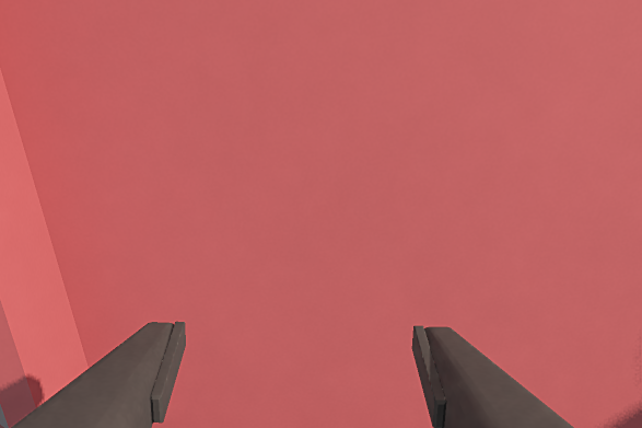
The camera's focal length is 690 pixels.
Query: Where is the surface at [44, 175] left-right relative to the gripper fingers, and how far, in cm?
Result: 5.7 centimeters left, approximately.
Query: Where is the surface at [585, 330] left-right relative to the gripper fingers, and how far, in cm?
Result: 6.6 centimeters right, approximately.
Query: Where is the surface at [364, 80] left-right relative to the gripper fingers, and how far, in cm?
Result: 1.3 centimeters right, approximately.
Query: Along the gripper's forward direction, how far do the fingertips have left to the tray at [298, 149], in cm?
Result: That'd be 4.3 centimeters.
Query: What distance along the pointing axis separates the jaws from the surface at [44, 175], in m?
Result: Approximately 0.044 meters.
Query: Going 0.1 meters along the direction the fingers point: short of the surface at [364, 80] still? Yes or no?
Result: No
